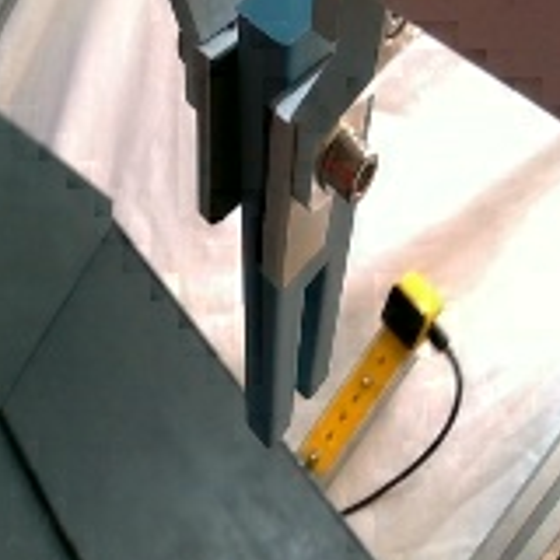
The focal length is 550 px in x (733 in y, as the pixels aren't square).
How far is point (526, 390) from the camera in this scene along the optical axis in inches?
21.98

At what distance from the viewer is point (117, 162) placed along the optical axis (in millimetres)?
779

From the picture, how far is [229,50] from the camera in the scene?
98 mm

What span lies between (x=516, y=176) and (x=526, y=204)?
0.087 feet

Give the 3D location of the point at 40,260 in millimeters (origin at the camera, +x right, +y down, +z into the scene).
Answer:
(-237, -15, 523)

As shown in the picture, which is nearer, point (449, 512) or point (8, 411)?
point (8, 411)

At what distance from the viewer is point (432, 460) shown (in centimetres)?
57.3

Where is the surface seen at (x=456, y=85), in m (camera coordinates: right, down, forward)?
(0.198, -0.164, 0.655)

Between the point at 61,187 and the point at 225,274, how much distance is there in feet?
0.714

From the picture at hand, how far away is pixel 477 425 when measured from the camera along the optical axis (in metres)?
0.566

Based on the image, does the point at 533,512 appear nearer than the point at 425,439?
Yes

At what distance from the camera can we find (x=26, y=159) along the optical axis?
0.511 meters

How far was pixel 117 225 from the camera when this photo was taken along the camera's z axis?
2.067 ft

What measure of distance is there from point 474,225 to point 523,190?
0.178 ft

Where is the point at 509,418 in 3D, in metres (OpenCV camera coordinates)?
(0.225, 0.103, 0.557)

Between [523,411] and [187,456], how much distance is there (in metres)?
0.329

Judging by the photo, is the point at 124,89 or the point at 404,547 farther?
the point at 124,89

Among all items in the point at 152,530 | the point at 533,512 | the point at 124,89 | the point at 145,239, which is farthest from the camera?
the point at 124,89

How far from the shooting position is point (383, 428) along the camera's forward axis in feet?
1.949

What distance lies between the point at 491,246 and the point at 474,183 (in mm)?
58

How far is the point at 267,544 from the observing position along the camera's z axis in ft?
1.512

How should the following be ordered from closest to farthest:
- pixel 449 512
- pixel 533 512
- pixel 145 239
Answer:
1. pixel 533 512
2. pixel 449 512
3. pixel 145 239
